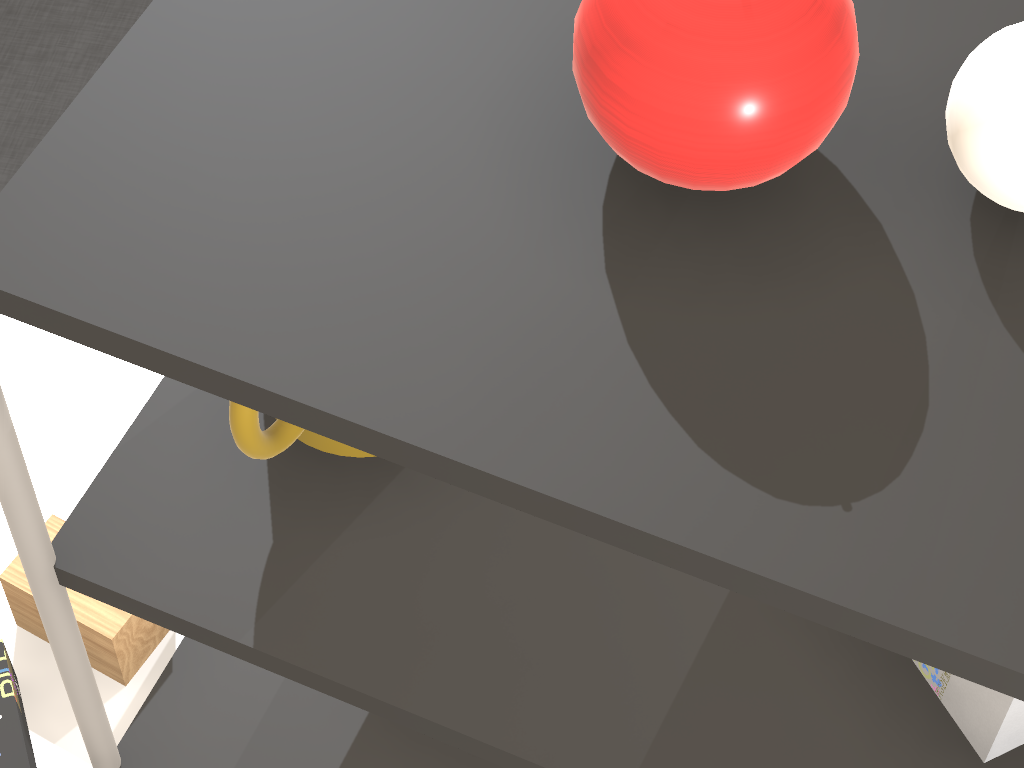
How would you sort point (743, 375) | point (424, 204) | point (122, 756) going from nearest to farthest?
point (743, 375) < point (424, 204) < point (122, 756)

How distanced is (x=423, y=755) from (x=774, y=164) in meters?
0.37

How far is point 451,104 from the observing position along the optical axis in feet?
2.06

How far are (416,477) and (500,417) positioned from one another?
188mm

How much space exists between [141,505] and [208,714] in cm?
16.3

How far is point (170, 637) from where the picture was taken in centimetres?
89.8

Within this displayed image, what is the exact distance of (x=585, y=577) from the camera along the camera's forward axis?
0.72 meters

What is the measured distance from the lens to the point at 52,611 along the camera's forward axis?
2.409 ft

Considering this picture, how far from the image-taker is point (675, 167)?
0.57 m

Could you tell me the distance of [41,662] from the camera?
2.919 feet

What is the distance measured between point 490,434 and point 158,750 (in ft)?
1.18

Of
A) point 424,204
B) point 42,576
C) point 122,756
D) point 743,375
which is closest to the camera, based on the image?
point 743,375

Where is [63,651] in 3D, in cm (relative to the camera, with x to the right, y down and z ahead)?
(-16.9, 10.1, 75.8)

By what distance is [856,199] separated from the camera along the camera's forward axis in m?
0.61

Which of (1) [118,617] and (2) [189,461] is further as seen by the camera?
(1) [118,617]

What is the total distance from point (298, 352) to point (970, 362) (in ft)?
0.62

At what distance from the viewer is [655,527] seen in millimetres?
536

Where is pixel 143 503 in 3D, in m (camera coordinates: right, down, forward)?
(-0.134, 0.043, 0.732)

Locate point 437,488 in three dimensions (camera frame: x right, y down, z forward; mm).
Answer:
(-27, 38, 737)

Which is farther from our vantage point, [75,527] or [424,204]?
[75,527]

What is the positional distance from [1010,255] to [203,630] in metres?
0.30

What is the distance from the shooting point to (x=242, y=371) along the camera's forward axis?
1.853 ft

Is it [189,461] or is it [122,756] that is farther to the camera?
[122,756]
